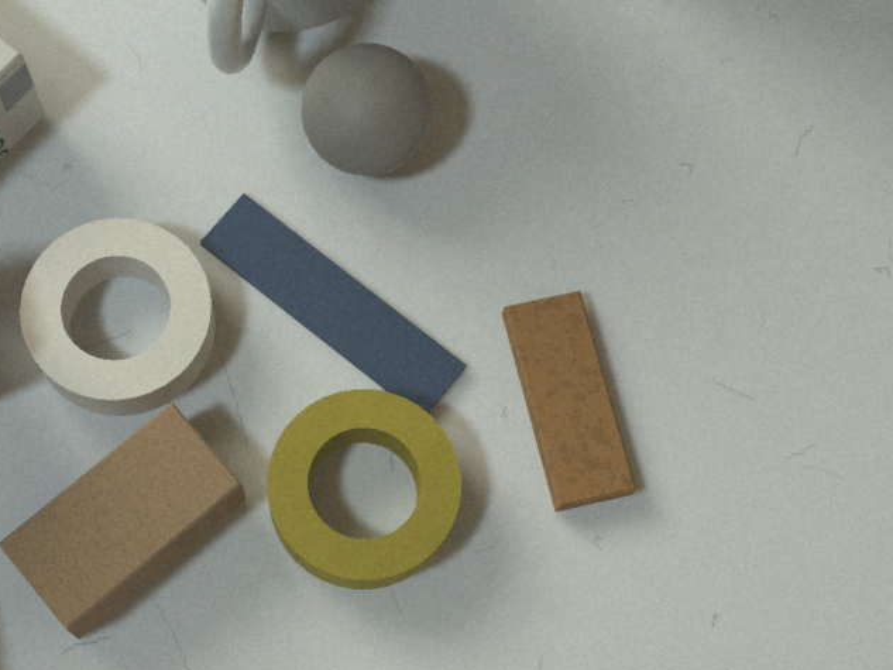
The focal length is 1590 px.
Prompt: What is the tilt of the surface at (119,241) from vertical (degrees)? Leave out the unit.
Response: 90

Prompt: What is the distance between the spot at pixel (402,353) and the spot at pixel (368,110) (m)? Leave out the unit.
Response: 0.073

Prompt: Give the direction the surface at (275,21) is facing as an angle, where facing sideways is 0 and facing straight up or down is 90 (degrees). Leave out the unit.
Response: 4

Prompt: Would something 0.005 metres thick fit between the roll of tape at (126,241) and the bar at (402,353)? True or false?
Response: True

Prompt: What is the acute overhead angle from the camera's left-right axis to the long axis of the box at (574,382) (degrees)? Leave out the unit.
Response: 76

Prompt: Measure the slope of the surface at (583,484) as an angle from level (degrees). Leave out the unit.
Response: 0

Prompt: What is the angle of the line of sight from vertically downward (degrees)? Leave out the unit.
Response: 18

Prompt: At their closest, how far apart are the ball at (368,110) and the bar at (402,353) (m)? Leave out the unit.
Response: 0.023

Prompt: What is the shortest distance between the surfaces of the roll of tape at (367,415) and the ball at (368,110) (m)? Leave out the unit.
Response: 0.067

